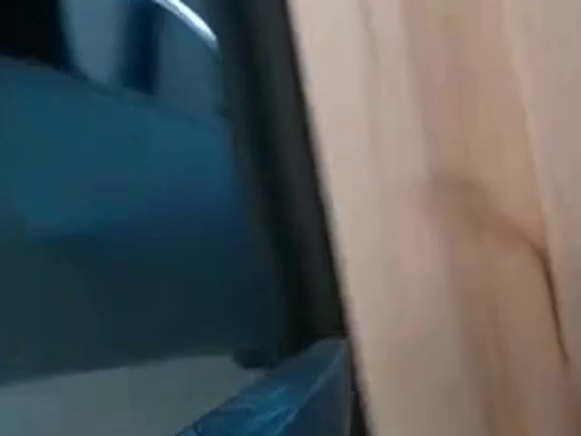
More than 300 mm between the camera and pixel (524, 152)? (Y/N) N
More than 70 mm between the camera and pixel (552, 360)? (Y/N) Y
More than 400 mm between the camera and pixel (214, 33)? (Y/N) N
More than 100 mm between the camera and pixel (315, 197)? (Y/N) Y
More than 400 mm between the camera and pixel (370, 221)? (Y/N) N
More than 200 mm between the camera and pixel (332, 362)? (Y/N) N
